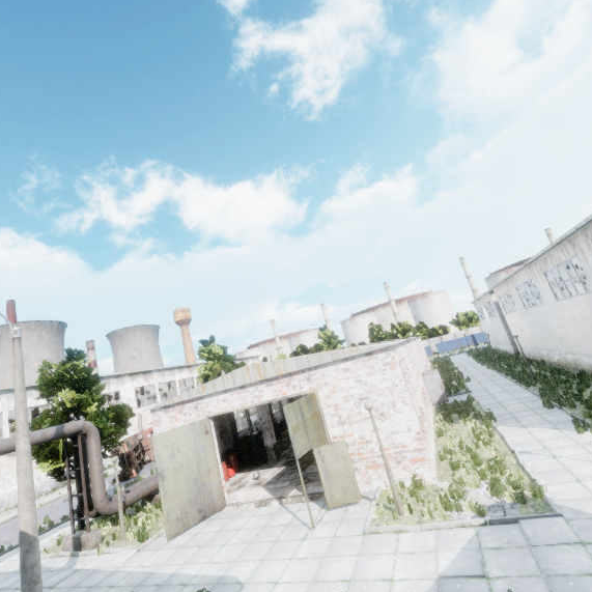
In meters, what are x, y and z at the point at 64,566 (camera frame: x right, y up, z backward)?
(-9.28, -10.85, -13.16)

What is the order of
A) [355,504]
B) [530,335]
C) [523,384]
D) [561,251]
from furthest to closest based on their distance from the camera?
[530,335] → [523,384] → [561,251] → [355,504]

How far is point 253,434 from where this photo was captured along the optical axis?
73.5 feet

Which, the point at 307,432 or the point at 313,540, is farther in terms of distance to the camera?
the point at 307,432

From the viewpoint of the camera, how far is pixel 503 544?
8122 millimetres

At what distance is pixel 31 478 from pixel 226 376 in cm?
750

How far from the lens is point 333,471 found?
40.1 ft

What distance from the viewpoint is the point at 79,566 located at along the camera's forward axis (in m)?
12.8

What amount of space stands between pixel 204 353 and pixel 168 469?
1709 cm

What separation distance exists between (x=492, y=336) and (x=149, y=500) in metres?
49.4

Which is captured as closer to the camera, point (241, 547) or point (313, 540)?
point (313, 540)

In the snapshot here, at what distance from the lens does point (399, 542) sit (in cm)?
920

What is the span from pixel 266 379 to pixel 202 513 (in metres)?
6.12

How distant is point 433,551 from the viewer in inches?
335

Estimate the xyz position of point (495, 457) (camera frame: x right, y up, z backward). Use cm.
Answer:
(698, -572, -1215)

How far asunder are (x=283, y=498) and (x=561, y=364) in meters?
24.6

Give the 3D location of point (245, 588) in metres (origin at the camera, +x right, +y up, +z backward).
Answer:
(-1.37, -7.72, -8.89)

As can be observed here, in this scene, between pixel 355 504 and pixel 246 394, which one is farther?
pixel 246 394

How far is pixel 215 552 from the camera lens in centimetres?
1125

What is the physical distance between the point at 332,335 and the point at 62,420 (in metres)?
52.4

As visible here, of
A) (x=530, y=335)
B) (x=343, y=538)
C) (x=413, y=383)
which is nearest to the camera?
(x=343, y=538)

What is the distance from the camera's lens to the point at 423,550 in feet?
28.4

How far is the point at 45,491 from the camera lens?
2956 cm
